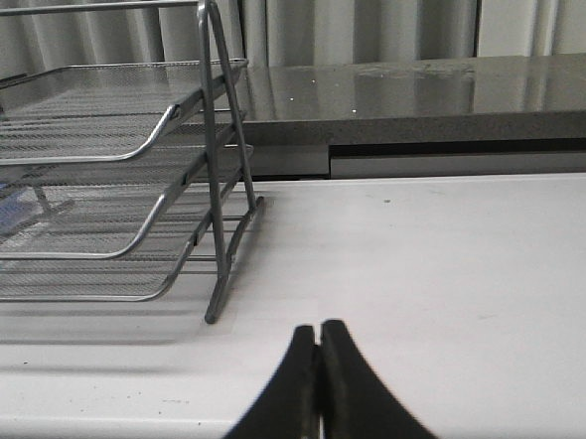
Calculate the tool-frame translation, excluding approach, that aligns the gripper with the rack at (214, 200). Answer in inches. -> left by 4.0in / down by 2.7in
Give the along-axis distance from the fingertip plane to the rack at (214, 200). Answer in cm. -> 34.7cm
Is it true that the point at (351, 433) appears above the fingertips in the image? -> no
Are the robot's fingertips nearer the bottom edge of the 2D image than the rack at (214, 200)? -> yes
